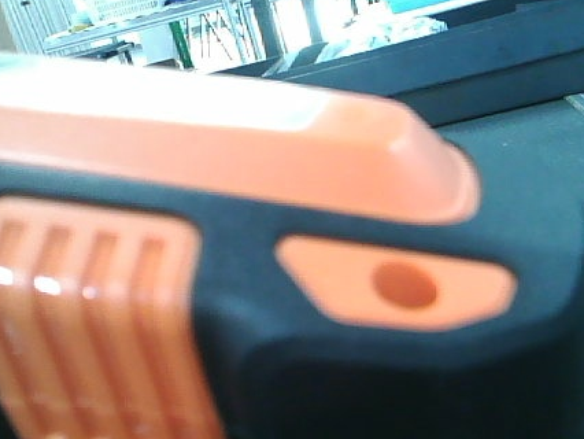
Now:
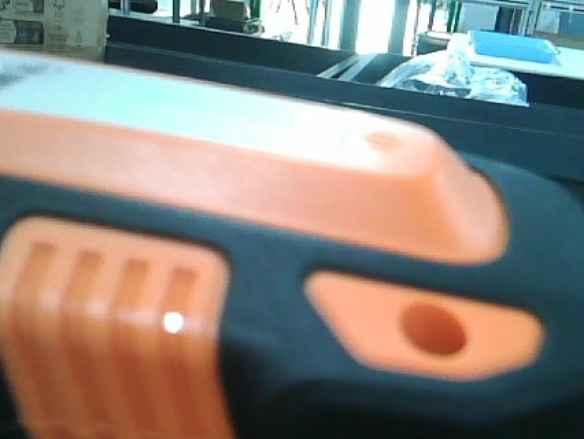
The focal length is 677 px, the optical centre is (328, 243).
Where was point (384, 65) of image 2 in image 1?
[311, 54]
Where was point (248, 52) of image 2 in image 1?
hidden
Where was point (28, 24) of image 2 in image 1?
out of view
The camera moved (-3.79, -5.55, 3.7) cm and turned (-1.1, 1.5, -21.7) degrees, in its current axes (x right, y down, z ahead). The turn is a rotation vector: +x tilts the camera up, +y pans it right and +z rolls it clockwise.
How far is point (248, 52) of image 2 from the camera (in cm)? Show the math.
Same point in image 1: hidden, so can't triangulate
Depth ≈ 156.0 cm
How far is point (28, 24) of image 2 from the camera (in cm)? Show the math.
Same point in image 1: out of view, so can't triangulate
Depth ≈ 77.4 cm
